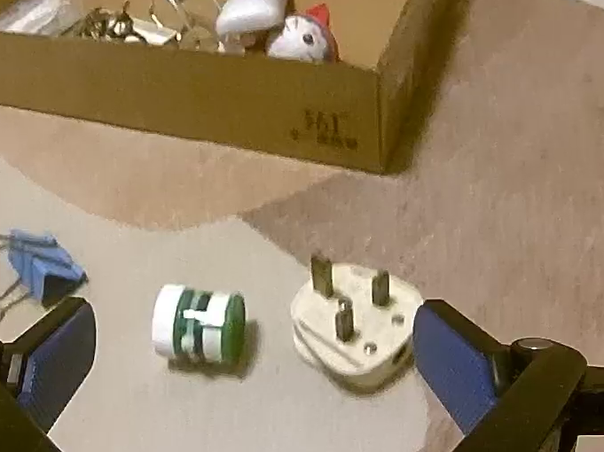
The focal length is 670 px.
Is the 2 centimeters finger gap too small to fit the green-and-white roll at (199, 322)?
yes
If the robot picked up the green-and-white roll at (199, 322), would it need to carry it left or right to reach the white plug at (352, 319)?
right
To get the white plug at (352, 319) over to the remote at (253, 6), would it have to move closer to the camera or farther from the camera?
farther
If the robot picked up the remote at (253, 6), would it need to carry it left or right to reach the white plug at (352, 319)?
right
